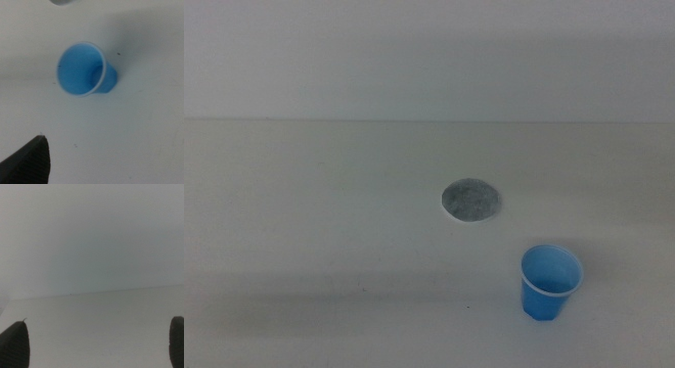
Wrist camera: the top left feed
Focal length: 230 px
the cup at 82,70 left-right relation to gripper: left
